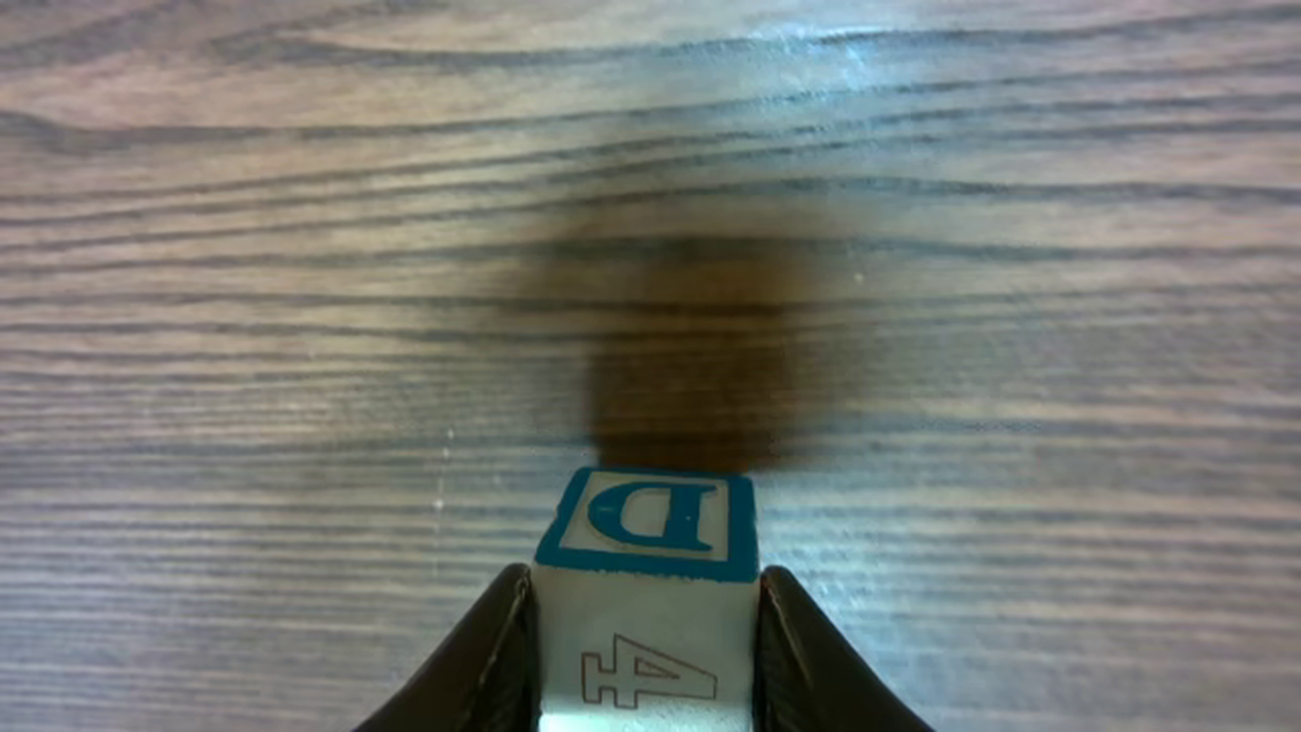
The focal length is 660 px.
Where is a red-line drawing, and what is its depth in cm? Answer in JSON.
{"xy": [657, 674], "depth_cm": 8.6}
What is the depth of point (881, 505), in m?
0.117
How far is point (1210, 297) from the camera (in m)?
0.103
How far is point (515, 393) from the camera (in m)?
0.121
